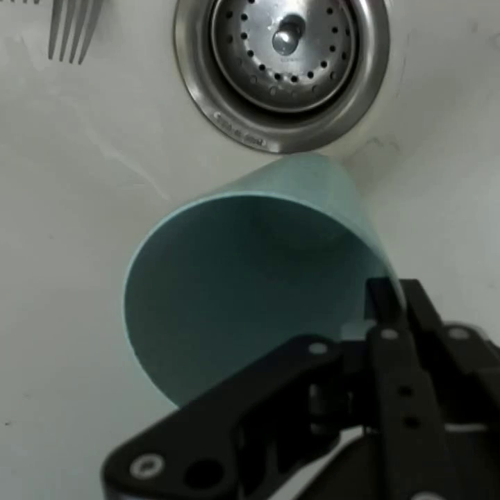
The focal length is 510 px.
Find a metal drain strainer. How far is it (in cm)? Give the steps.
Pixel: (282, 40)
Endpoints: (214, 56), (356, 56)
Apparent span = 356 - 214 = 142 px
Actual span: about 8.0 cm
Distance from the camera = focal length * actual span / apparent span = 510 * 8.0 / 142 = 28.7 cm
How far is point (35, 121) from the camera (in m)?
0.300
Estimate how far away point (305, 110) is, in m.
0.299
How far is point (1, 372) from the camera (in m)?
0.327
